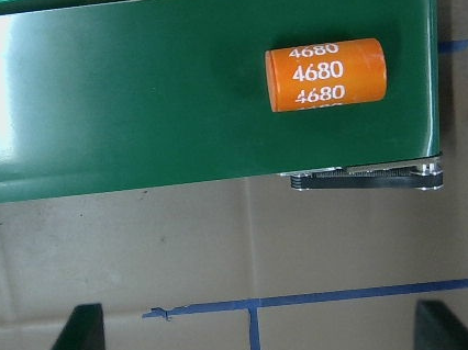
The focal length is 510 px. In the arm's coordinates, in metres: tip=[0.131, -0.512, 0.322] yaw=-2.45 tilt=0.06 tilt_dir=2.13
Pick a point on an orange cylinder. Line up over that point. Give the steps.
Orange cylinder: pixel (334, 74)
Going straight down, the gripper lands at: (237, 154)
Error right in the image ~ 0.070 m
Error up in the image ~ 0.066 m
Image right, in the arm's axes = (cos(yaw), sin(yaw)) = (cos(-2.45), sin(-2.45)) = (-0.770, -0.638)
Image up, in the arm's axes = (-sin(yaw), cos(yaw)) = (0.638, -0.770)
Move = error right * image right + error up * image up = 0.070 * (-0.770, -0.638) + 0.066 * (0.638, -0.770) = (-0.012, -0.095) m
Goal = tip + move = (0.131, -0.512) + (-0.012, -0.095) = (0.119, -0.607) m
Length of the move = sqrt((-0.012)**2 + (-0.095)**2) = 0.096 m
Lined up before the move (within 0.02 m)? 0.096 >= 0.02, so no
